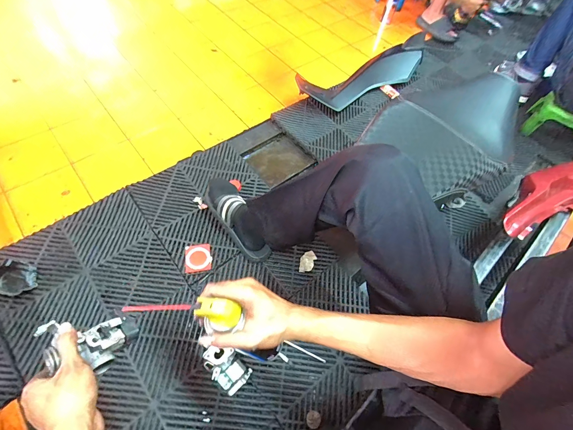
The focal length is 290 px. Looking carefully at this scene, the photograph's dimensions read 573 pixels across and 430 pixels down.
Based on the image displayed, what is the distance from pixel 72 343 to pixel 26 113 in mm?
1172

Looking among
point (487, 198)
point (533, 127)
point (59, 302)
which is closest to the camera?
point (59, 302)

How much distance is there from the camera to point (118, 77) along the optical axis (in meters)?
1.345

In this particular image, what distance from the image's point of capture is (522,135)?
3.993ft

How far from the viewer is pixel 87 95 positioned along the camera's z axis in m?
1.186

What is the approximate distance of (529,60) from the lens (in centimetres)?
117.2

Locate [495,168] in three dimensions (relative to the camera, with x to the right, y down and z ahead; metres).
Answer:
(0.492, -0.109, 0.672)

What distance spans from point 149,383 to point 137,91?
1.103 meters

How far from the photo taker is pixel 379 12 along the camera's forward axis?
1888mm

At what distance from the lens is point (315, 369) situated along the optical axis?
0.721m

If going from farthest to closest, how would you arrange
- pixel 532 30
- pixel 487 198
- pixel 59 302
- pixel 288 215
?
pixel 532 30, pixel 487 198, pixel 59 302, pixel 288 215

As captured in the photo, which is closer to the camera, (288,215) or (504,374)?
(504,374)

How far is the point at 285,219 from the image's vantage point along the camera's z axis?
673 millimetres

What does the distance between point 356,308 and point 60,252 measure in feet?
2.829

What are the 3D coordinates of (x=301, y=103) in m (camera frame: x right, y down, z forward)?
(0.065, -0.480, 1.224)

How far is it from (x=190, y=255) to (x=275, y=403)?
0.450 m

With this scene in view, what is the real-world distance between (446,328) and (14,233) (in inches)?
43.95

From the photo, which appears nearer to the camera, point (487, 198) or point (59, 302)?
point (59, 302)

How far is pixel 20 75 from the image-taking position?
120.7 cm

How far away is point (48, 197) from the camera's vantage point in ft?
3.011

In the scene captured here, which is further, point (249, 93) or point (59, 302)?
point (249, 93)

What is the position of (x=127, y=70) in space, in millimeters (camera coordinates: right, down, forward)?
(-763, -693, 1368)

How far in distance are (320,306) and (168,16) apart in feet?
5.579
